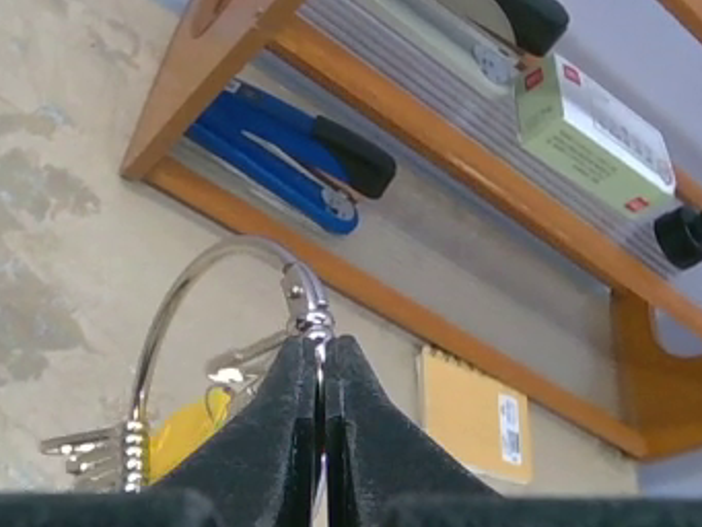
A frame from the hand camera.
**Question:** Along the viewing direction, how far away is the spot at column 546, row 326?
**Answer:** 0.701 m

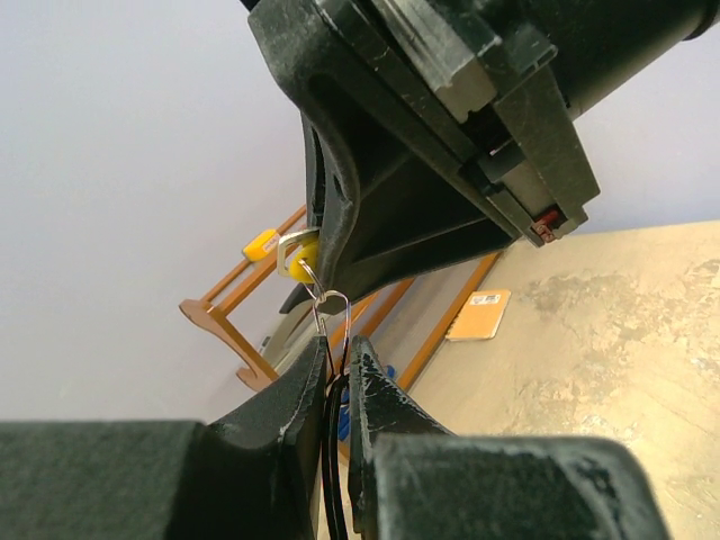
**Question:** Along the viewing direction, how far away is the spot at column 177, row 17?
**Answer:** 0.664 m

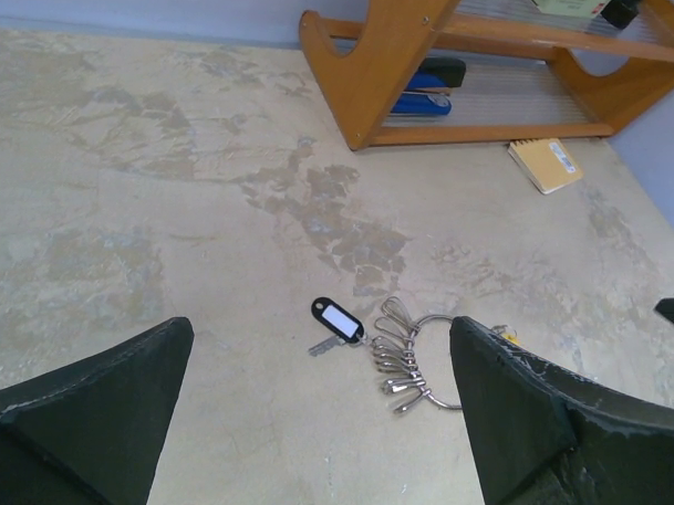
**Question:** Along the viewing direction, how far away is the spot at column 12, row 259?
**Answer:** 0.289 m

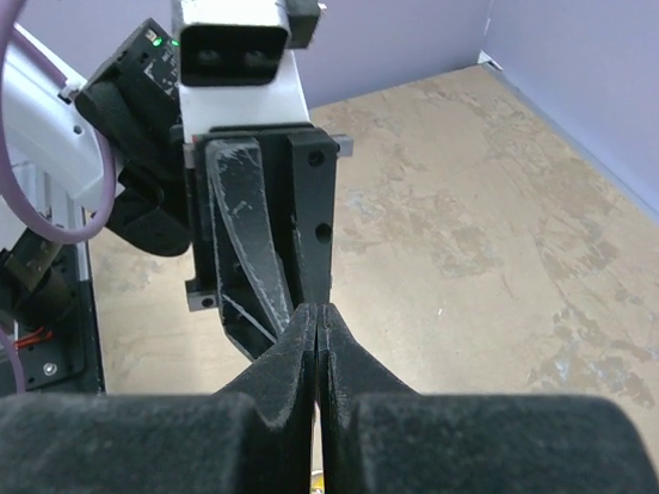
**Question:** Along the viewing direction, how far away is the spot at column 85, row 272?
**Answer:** 0.586 m

